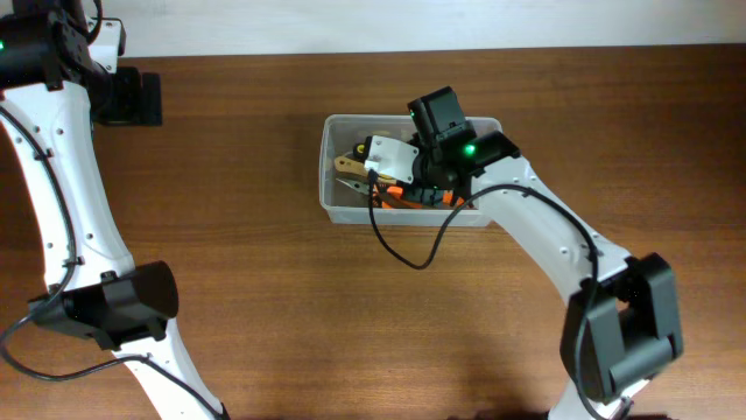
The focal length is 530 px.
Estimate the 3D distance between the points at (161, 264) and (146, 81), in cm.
25.1
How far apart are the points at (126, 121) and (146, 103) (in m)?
0.036
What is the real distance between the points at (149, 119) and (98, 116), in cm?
5.7
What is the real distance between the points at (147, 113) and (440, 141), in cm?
36.1
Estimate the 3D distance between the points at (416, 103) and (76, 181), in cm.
38.8
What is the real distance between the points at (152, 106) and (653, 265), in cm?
57.9
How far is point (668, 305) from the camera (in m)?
0.461
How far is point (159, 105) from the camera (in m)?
0.659
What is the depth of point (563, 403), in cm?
62.9
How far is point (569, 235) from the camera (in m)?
0.500
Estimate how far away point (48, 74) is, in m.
0.451
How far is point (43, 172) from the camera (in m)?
0.455
